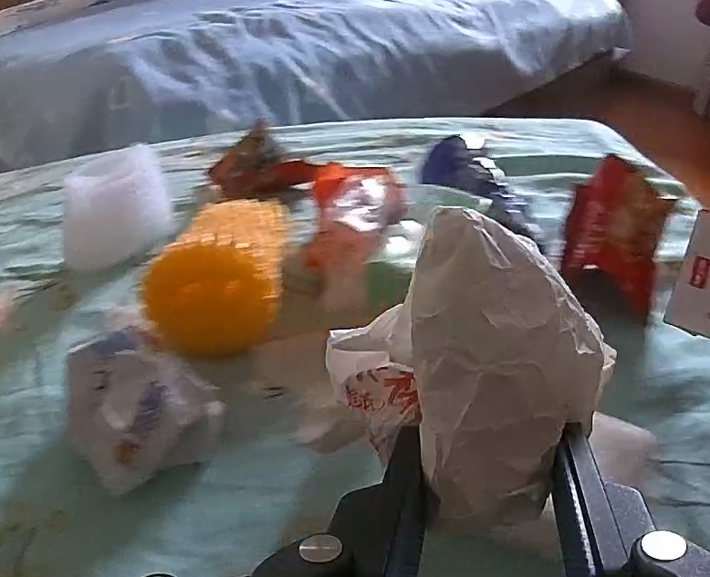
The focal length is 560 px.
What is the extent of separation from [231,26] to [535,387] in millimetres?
648

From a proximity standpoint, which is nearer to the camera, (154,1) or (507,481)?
(507,481)

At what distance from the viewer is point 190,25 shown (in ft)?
2.075

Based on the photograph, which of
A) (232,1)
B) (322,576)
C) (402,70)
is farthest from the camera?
(232,1)

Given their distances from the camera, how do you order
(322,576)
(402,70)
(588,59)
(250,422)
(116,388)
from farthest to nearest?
(588,59), (402,70), (250,422), (116,388), (322,576)

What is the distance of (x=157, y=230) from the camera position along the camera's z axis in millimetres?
320

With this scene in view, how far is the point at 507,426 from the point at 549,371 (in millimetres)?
14

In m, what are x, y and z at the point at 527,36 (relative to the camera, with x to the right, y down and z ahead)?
(0.336, -0.534, 1.061)

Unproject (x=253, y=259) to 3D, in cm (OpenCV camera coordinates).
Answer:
(-4.2, -1.2, 23.1)

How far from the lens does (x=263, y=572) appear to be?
0.252ft

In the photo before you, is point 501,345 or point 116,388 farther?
point 116,388

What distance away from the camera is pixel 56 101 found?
609 millimetres

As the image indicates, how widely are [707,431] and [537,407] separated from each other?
14.1cm

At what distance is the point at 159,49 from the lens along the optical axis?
57.7 centimetres

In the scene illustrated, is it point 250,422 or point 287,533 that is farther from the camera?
point 250,422

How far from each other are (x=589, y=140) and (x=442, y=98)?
0.450 meters

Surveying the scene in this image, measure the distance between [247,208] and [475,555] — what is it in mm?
189

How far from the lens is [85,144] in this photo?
56.4 cm

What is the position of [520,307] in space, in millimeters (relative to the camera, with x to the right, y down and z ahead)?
(31, 3, 102)

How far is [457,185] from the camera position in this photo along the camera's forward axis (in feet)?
1.031

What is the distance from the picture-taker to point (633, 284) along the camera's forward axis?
25.5 cm

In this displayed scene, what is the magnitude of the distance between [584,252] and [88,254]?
0.275m

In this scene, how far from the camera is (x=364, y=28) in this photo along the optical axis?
728 mm
